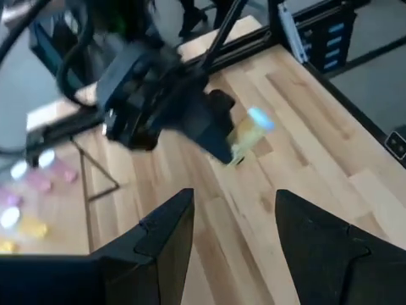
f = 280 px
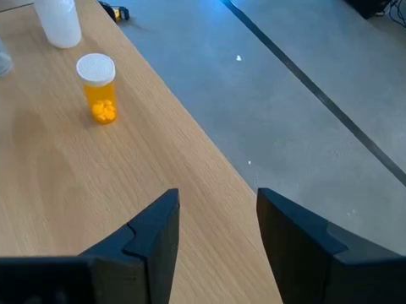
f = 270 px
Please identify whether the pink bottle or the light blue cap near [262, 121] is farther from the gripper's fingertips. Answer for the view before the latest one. the pink bottle
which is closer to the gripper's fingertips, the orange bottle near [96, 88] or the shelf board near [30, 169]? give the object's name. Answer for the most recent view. the orange bottle
